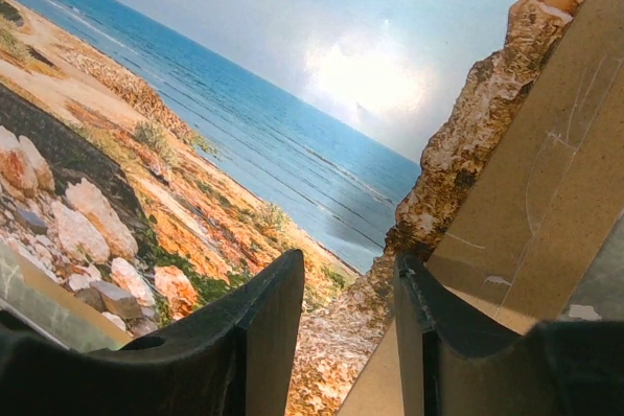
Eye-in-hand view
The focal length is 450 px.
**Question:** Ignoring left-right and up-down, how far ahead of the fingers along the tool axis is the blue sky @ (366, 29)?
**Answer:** 1.3in

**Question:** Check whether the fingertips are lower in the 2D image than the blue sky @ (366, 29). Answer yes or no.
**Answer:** Yes

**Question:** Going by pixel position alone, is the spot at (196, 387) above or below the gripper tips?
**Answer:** Below

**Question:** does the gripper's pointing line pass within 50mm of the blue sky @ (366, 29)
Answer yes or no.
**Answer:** No

